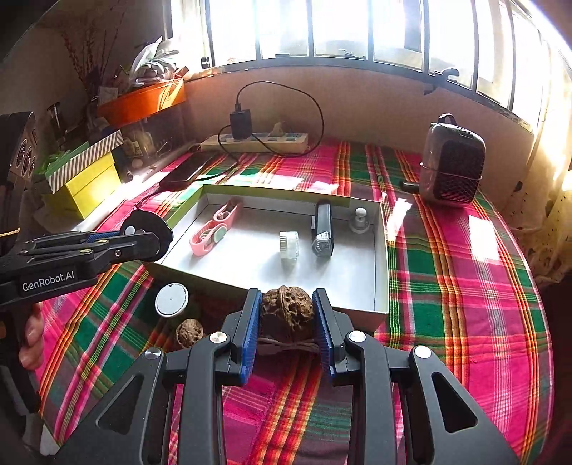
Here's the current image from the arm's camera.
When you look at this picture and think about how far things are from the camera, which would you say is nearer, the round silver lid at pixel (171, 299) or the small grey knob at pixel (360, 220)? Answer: Pretty sure it's the round silver lid.
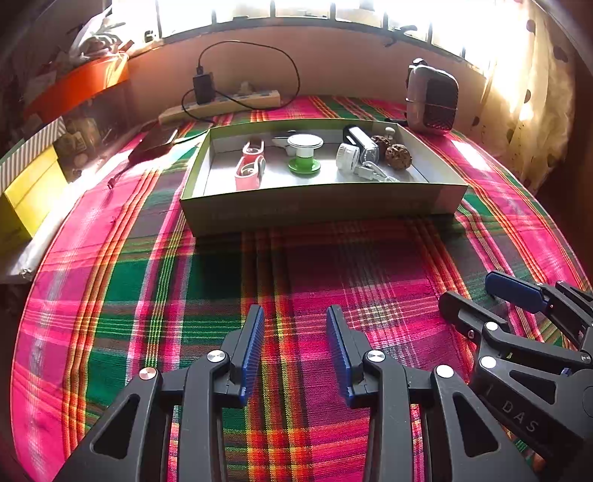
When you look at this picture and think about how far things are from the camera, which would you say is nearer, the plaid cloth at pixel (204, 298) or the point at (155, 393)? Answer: Pretty sure it's the point at (155, 393).
